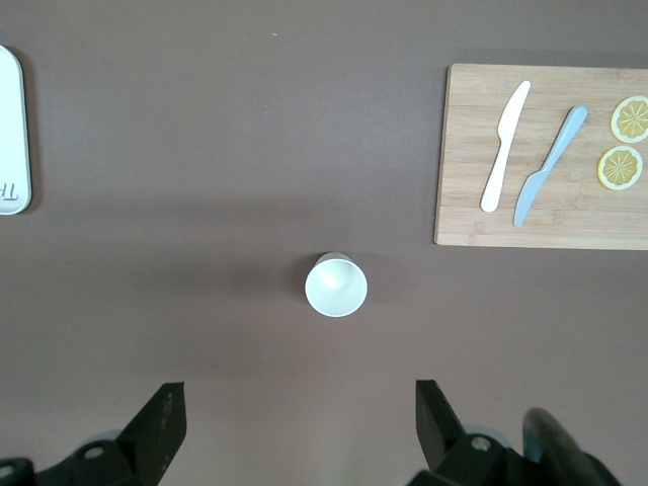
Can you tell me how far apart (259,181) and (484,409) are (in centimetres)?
49.6

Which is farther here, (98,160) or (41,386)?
(41,386)

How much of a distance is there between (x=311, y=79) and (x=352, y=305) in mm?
302

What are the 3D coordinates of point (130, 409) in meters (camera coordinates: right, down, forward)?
(-0.309, 0.260, 0.611)

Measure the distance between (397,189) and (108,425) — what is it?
579mm

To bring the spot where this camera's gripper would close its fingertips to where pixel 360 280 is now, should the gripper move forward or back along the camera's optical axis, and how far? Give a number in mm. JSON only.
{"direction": "forward", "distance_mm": 349}

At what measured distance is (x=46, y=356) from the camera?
23.30 inches

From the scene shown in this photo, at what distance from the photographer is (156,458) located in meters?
0.124

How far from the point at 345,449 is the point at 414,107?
532 millimetres

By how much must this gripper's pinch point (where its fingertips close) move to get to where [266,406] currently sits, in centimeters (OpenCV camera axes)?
(-8.3, 19.5, 44.9)

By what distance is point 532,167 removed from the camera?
1.750ft

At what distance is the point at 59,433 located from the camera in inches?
24.35

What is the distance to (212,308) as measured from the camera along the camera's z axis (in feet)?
1.901

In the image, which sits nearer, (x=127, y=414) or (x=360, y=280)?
(x=360, y=280)

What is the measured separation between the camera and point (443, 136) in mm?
529

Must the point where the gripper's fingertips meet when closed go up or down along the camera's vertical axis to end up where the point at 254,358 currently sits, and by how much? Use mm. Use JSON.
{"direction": "down", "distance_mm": 115}

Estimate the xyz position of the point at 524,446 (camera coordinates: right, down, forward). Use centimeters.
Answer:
(6.0, 6.1, 11.7)

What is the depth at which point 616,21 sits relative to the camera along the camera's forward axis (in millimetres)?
508

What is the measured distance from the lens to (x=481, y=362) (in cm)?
60.2

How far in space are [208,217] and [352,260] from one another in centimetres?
21.5

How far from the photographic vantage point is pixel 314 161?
0.539 m

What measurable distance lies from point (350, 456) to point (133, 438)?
1.974 ft

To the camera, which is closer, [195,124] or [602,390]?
[195,124]

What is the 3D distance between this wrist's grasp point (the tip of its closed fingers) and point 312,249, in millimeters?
404

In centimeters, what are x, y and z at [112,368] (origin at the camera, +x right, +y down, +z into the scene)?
(-32.8, 19.0, 59.7)
